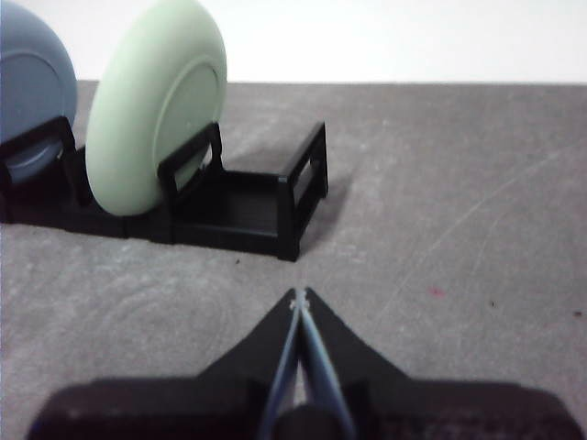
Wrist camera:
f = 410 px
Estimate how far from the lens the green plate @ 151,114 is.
30.4 centimetres or so.
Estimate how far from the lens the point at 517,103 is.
60.9 centimetres or so.
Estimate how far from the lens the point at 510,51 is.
67.8 centimetres or so.
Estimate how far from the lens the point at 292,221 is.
32.7 centimetres or so.
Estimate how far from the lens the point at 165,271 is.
34.5 centimetres or so.
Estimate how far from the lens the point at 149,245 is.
37.9 centimetres or so.
